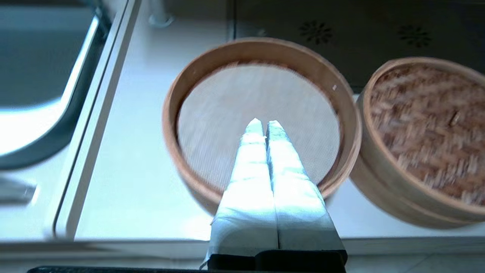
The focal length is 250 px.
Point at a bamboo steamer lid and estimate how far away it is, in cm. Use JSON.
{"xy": [260, 78], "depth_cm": 36.0}
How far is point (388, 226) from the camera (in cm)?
38.1
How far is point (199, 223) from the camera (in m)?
0.36
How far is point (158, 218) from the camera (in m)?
0.36
